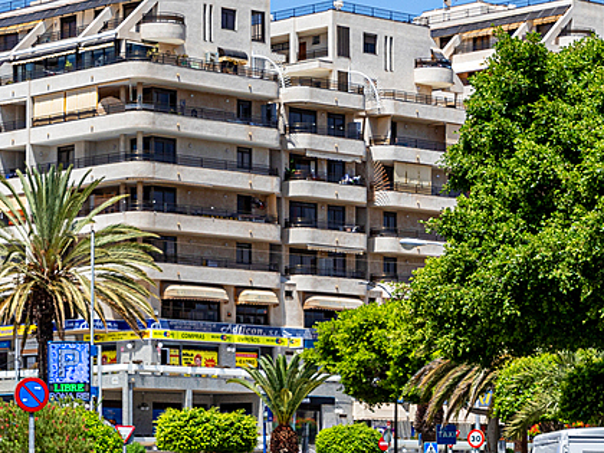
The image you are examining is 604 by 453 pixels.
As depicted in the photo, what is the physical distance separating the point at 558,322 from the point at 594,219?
293 cm

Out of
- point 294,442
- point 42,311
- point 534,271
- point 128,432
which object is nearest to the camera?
point 534,271

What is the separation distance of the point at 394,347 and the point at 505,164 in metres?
36.1

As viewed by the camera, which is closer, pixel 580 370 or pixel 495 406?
pixel 580 370

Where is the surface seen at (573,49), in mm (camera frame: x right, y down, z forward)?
(5998, -3938, 40868)

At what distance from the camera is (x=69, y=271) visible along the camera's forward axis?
213 feet

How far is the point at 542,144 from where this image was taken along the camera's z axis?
38.0 m

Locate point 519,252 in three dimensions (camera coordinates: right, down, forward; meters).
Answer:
(4.16, 0.49, 35.35)

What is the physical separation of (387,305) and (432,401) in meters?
13.9

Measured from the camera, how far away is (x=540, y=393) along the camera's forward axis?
2059 inches

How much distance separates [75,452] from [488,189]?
402 inches

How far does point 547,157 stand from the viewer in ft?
121

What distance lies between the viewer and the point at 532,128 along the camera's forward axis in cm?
3889

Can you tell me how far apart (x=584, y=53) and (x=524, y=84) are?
1.74 meters

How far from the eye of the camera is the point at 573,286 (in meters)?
34.6

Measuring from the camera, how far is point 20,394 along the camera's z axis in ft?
100

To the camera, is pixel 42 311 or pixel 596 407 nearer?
pixel 596 407

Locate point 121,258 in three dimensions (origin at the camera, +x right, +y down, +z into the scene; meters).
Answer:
(-6.98, 1.24, 70.08)

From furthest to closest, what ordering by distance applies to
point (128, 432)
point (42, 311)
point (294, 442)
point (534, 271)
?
point (294, 442) → point (42, 311) → point (128, 432) → point (534, 271)

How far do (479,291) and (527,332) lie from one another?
1289 millimetres

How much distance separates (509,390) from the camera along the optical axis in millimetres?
56497

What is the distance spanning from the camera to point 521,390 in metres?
56.0
